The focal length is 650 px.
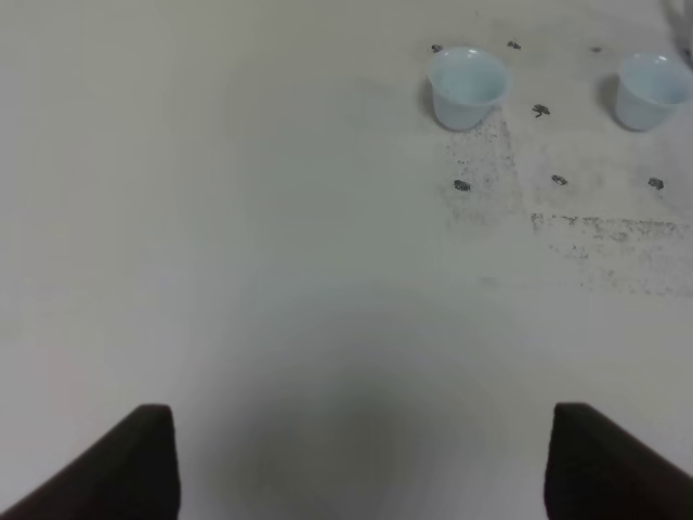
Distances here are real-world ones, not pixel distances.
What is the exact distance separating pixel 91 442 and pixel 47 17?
1.159 feet

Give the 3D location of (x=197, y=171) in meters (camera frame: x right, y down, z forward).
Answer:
(-0.103, -0.062, 0.439)

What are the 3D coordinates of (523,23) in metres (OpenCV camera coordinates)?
(0.144, -0.203, 0.559)

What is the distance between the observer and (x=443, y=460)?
1.108 ft

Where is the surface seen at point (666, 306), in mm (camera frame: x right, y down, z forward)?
(193, 26, 407)

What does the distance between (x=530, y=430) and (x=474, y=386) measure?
0.26 metres

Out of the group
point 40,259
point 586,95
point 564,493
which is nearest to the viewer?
point 564,493

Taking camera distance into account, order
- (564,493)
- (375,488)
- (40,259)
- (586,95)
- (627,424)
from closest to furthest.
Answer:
(564,493) < (375,488) < (627,424) < (40,259) < (586,95)

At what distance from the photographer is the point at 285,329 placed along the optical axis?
0.38 m

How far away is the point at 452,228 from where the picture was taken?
42.9 centimetres

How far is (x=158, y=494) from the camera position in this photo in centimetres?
8.7

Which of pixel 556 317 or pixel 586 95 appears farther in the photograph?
pixel 586 95

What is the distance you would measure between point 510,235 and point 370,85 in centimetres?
16.5

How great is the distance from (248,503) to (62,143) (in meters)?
0.27

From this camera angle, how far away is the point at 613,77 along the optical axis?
52.8cm

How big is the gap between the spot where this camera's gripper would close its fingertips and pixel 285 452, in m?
0.22

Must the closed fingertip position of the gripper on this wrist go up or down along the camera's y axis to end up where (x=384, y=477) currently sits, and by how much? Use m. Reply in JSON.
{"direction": "down", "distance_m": 0.076}

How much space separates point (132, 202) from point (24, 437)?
15.7 cm

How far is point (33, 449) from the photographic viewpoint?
0.32m

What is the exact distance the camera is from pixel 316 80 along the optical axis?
1.639ft

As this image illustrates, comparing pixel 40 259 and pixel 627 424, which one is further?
pixel 40 259

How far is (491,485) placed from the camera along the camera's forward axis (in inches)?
13.07

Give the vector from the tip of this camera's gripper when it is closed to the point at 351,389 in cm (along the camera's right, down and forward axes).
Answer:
(-0.4, 3.8, 23.3)

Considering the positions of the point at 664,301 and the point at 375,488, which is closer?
the point at 375,488

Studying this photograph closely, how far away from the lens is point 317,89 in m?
0.49

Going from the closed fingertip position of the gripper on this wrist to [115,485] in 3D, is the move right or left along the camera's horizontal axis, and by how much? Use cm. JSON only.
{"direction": "left", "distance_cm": 3.5}

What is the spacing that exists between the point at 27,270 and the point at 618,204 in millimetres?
379
